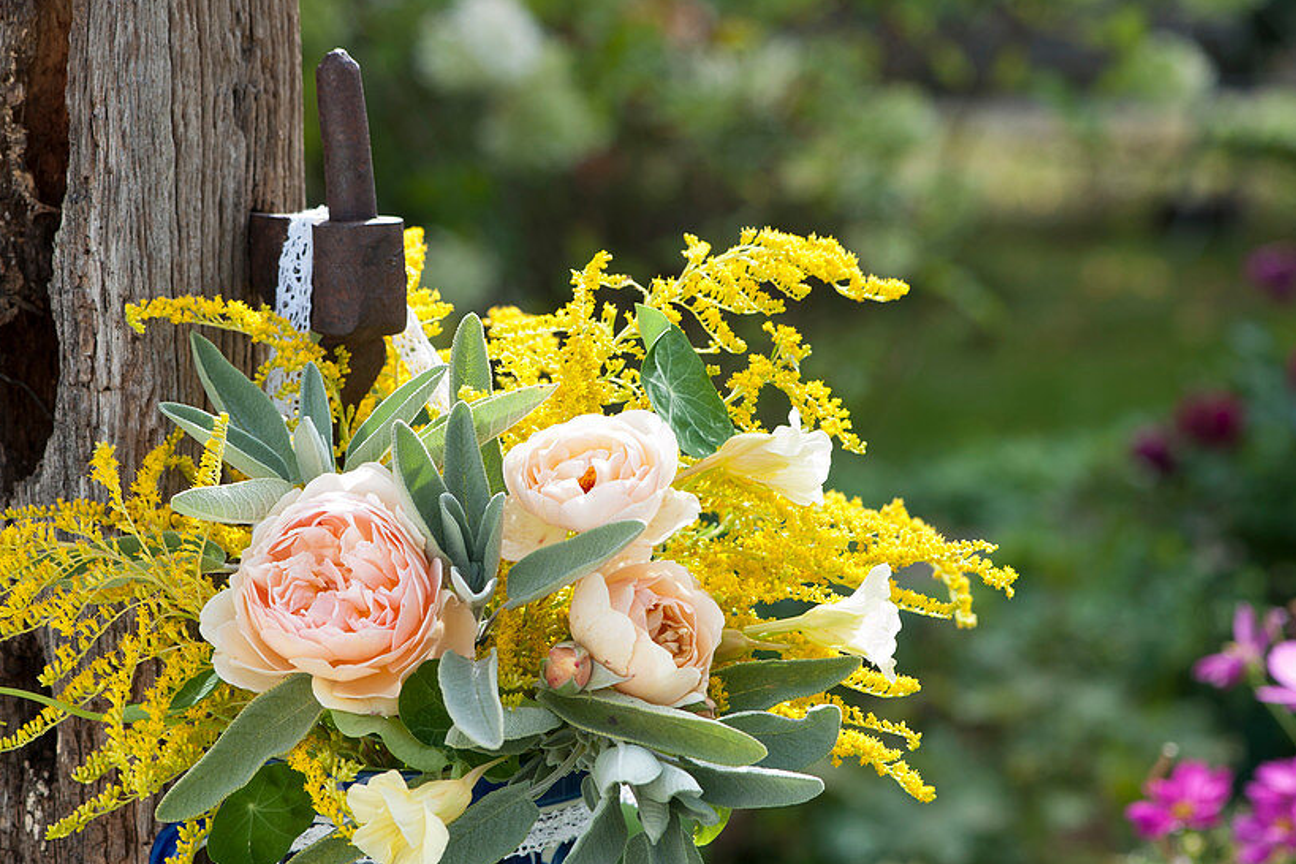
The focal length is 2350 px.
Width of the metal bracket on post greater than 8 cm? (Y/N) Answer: N
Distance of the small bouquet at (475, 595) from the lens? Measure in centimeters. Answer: 69.3 cm
